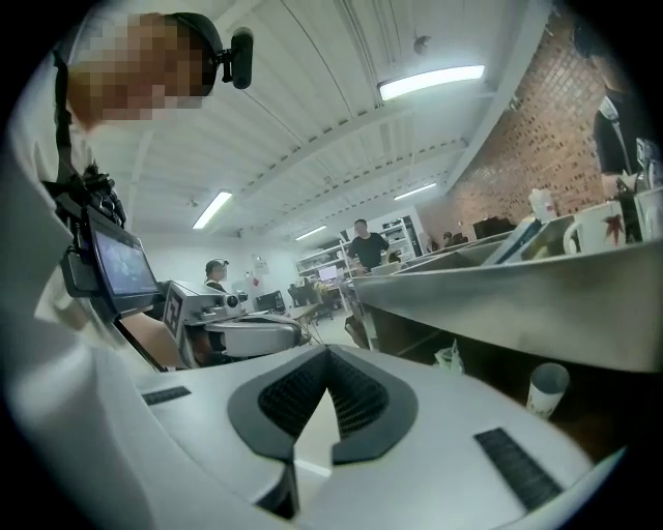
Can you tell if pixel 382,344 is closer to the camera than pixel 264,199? yes
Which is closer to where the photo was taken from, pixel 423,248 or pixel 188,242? pixel 188,242
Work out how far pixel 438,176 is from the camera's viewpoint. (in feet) 10.2
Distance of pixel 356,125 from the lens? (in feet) 4.8
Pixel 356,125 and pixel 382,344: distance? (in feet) 7.0
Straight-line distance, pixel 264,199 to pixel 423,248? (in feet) 12.8
